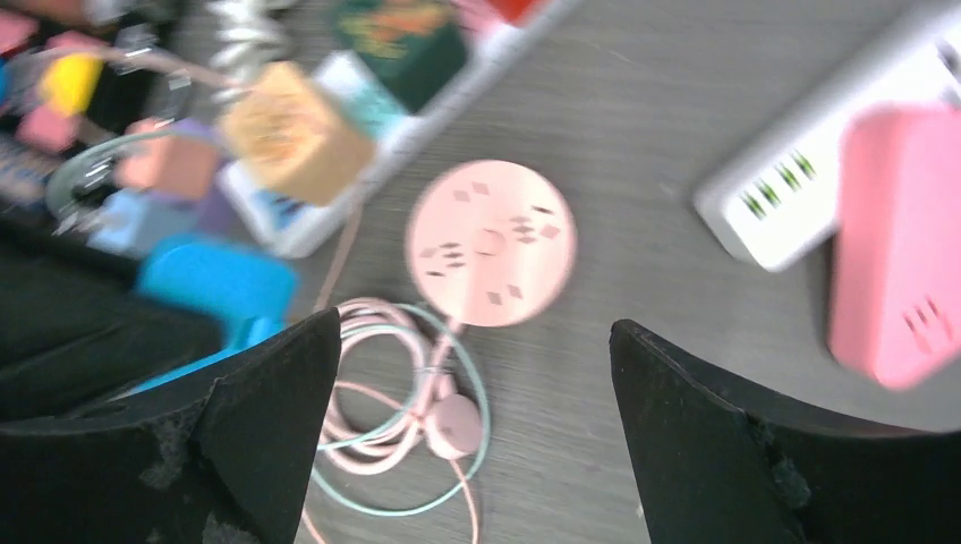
Query: How far would my fingertips travel in a straight line to get to the round pink socket? Roughly is fine. Reply in plain English.
Result: The round pink socket is located 151 millimeters from the end effector's fingertips.
Query: Check: the white power strip at (x=765, y=203) lies to the left of the end effector?
Result: no
Query: Let me know the depth of the white power strip at (x=765, y=203). Roughly is fine. Reply in plain English.
Result: Measured from the camera, the white power strip at (x=765, y=203) is 250 millimeters away.
